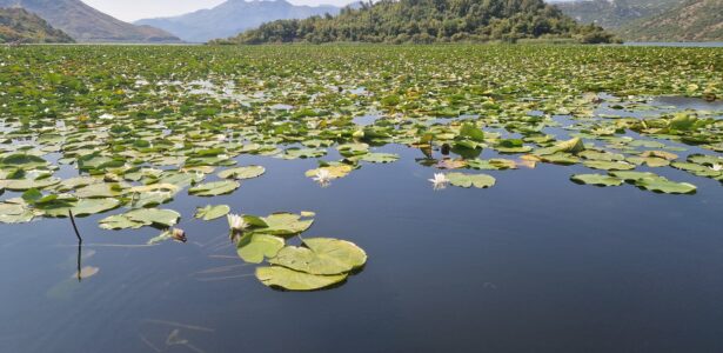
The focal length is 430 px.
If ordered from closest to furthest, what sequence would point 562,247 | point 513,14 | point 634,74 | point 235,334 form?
point 235,334
point 562,247
point 634,74
point 513,14

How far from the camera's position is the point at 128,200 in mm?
3453

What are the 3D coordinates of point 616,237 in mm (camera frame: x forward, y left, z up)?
(2807, -1651, -392)

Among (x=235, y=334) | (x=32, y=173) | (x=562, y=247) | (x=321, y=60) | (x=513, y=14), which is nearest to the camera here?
(x=235, y=334)

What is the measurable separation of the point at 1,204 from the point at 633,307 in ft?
14.1

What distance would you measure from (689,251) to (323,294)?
2.20 m

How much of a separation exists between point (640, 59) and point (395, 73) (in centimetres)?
1200

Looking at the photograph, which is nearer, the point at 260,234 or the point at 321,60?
the point at 260,234

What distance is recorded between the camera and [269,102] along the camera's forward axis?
29.2 ft

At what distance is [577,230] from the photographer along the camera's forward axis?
114 inches

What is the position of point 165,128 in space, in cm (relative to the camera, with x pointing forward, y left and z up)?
(622, 282, 68)

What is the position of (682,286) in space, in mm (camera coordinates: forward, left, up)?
(2217, -1640, -562)

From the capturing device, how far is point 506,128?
239 inches

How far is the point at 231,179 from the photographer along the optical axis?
407 cm

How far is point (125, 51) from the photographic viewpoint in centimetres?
3228

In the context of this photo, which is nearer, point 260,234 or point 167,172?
point 260,234

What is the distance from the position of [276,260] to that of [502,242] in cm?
140

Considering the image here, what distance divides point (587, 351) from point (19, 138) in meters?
6.94

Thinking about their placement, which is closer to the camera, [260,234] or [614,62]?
[260,234]

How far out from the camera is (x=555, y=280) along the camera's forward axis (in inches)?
89.4

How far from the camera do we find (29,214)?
3203mm

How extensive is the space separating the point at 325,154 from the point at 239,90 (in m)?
7.42

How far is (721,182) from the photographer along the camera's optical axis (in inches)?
148
